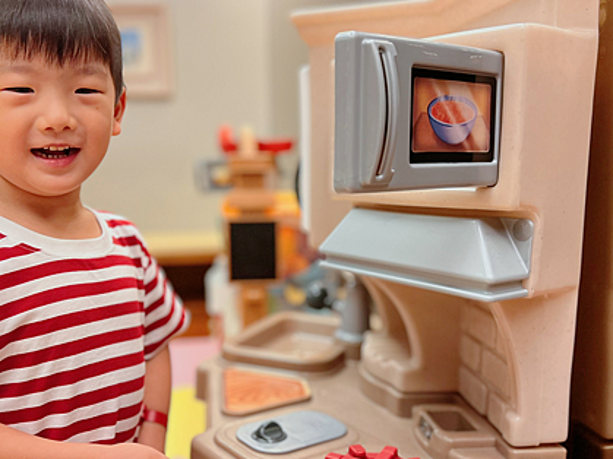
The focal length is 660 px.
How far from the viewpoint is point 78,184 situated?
555mm

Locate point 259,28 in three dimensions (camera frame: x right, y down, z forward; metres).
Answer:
(-0.22, -0.93, 3.10)

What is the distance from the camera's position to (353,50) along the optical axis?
1.62ft

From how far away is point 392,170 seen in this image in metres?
0.51

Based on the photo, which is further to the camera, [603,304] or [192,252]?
[192,252]

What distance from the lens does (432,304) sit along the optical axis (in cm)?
84

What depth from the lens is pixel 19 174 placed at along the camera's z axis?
1.72 feet

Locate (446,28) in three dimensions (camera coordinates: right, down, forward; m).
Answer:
(0.16, -0.23, 0.76)

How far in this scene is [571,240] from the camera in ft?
2.06

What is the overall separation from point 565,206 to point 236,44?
2650 millimetres

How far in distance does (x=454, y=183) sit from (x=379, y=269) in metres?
0.13

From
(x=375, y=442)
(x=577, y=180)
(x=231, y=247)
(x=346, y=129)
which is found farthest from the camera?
(x=231, y=247)

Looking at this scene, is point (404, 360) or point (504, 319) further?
point (404, 360)

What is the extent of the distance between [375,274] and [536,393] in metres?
0.20

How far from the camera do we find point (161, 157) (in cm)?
299

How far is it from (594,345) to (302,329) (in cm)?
60

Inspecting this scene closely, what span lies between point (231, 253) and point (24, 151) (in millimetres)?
832

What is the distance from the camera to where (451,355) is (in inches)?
33.6

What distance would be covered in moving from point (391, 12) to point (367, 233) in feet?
0.96

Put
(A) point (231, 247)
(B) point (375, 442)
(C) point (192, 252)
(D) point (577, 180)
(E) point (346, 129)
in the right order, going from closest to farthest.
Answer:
(E) point (346, 129) < (D) point (577, 180) < (B) point (375, 442) < (A) point (231, 247) < (C) point (192, 252)

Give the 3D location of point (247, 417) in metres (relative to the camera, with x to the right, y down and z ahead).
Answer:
(-0.07, 0.24, 0.81)

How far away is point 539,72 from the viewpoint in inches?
22.9

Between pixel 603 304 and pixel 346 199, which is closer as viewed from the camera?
pixel 603 304
